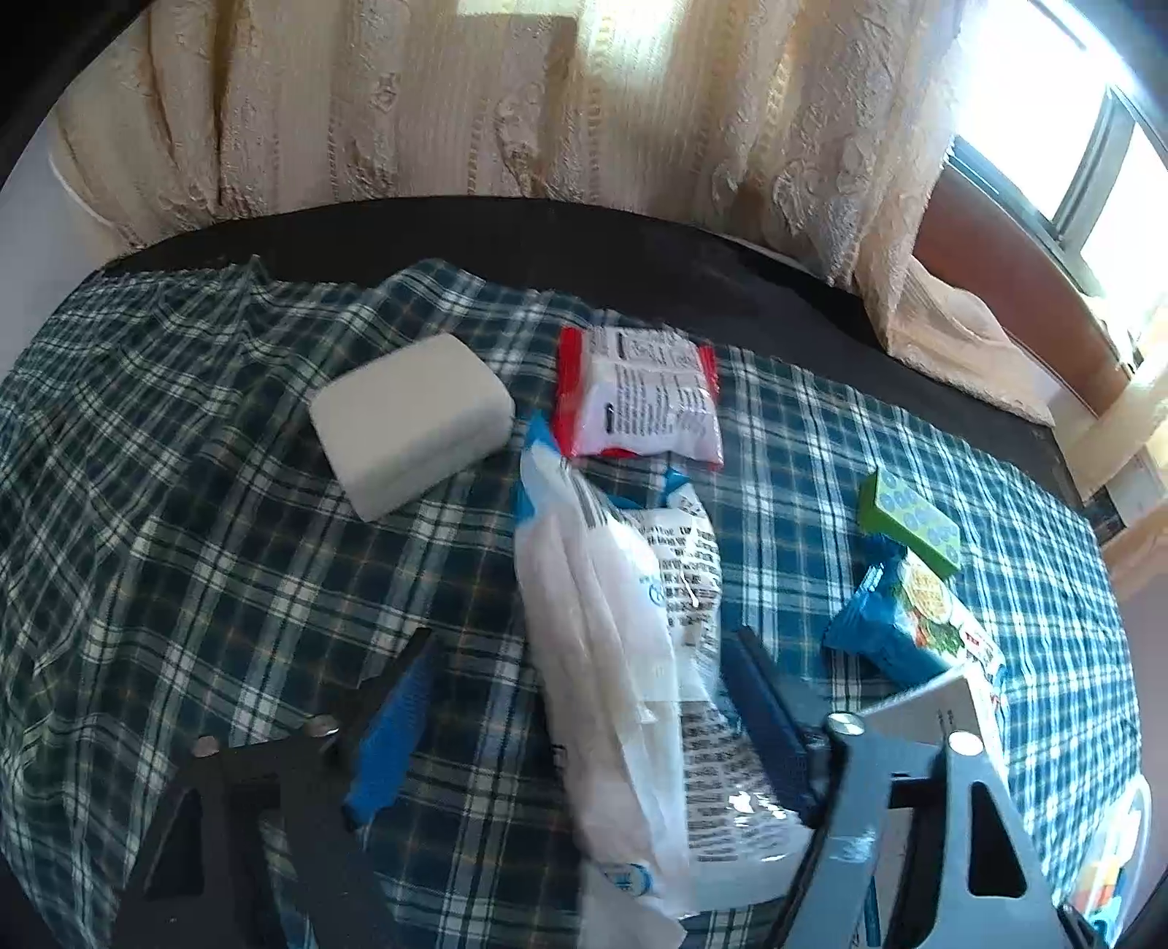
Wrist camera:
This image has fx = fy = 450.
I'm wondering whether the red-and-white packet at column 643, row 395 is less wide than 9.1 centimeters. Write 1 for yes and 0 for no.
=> 1
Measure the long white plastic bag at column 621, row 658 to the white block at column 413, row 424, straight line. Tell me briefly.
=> approx 9.2 centimeters
